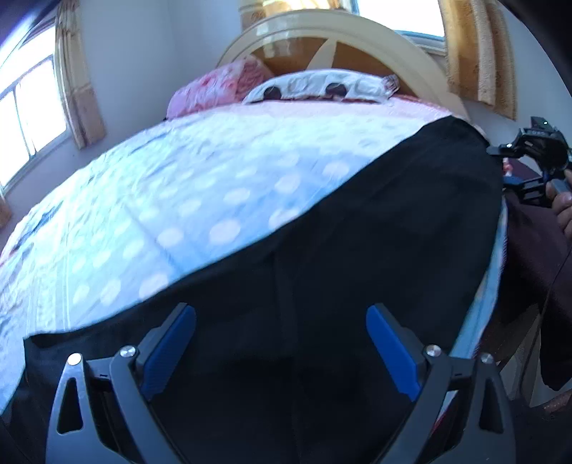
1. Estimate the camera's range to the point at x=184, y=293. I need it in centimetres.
14
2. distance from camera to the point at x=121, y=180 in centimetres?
39
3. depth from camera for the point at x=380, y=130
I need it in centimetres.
30
